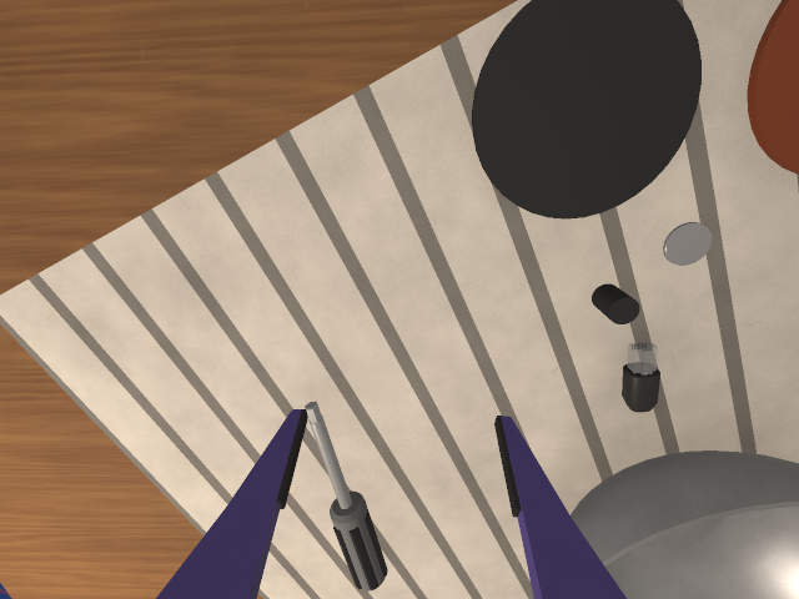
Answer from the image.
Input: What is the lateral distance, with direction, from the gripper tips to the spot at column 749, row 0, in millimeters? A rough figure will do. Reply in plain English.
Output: My estimate is 135 millimeters to the right.
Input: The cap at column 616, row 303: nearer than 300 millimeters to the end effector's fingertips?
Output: yes
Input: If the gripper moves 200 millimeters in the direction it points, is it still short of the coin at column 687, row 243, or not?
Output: no
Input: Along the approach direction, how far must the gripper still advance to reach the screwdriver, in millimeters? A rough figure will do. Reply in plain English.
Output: 20 millimeters in the pointing direction.
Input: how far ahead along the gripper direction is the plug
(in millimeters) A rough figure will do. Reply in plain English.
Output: Looks like 53 millimeters.
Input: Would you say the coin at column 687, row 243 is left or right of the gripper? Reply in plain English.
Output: Right, judging by the image.
